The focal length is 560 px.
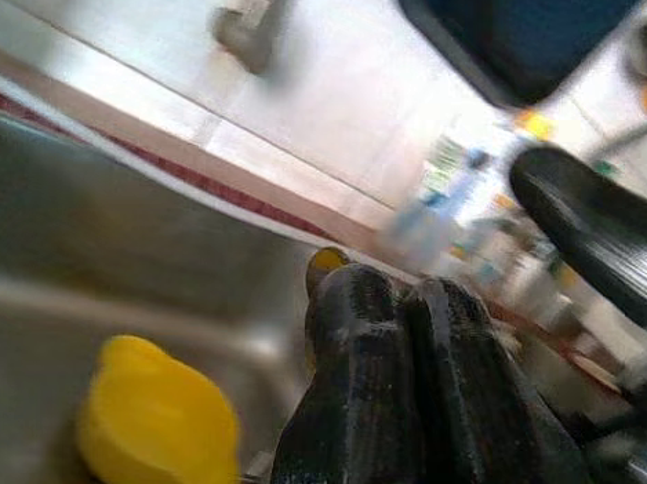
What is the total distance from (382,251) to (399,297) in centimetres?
50.1

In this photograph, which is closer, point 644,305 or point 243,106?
point 644,305

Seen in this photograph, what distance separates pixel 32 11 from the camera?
1.423ft

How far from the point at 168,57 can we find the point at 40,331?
24.6cm

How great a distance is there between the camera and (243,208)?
491mm

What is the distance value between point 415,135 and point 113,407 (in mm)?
431

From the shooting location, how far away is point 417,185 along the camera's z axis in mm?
591

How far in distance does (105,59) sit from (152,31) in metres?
0.044

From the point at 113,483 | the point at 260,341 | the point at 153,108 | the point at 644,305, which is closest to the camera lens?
the point at 644,305

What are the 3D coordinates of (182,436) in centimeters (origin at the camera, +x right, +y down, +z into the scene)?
(-9.8, 13.6, 38.6)

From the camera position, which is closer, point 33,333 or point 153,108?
point 33,333

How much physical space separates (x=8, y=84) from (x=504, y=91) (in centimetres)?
47.2

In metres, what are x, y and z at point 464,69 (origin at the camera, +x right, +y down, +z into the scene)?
(0.153, -0.186, 0.602)

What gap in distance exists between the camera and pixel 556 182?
134mm

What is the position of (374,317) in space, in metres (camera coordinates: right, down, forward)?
(0.008, 0.011, 0.081)

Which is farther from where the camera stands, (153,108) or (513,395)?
(153,108)

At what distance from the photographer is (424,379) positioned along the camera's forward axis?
0.233ft

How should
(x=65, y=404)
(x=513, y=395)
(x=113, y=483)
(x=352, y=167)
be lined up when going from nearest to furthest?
(x=513, y=395)
(x=113, y=483)
(x=65, y=404)
(x=352, y=167)

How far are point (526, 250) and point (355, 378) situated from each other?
73.7 centimetres

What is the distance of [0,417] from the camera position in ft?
1.211

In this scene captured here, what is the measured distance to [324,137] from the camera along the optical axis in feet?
1.938

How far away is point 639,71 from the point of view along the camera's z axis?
692 millimetres

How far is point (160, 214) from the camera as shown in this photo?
1.519 feet
